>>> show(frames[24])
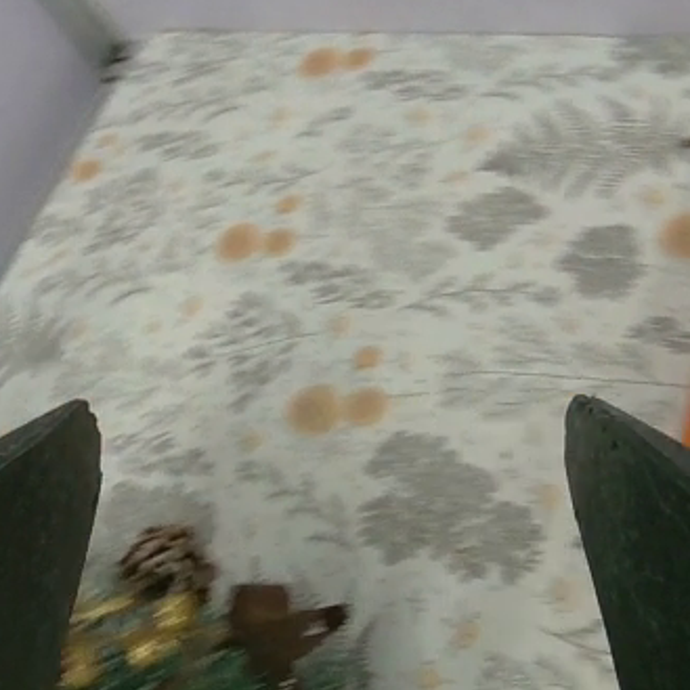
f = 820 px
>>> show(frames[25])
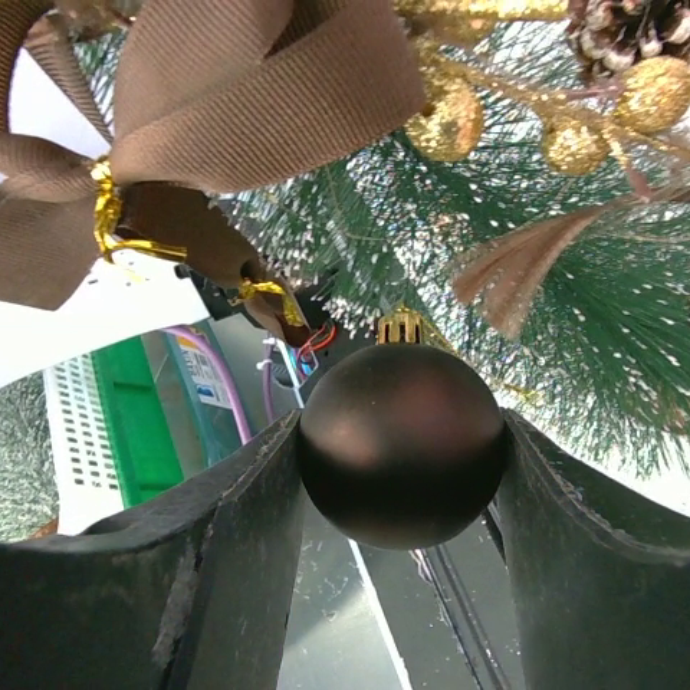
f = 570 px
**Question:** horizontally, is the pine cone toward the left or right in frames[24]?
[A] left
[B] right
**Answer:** A

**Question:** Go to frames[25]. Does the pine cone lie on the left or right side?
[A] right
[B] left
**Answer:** A

